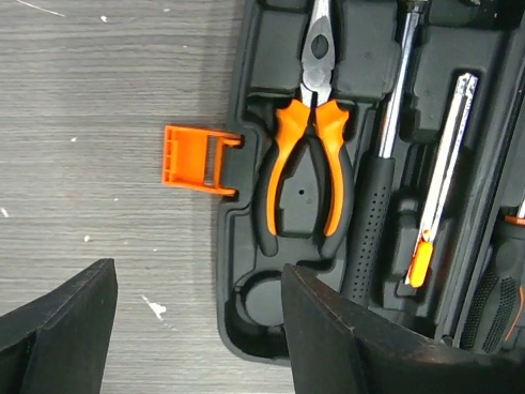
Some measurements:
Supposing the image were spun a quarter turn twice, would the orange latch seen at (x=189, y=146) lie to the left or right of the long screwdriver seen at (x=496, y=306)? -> Right
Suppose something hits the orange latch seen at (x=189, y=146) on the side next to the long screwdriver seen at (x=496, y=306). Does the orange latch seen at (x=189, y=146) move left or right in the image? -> Left
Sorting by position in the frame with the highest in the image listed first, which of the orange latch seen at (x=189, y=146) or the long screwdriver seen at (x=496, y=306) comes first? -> The orange latch
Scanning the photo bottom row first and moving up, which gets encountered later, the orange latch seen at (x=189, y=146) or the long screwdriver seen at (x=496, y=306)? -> The orange latch
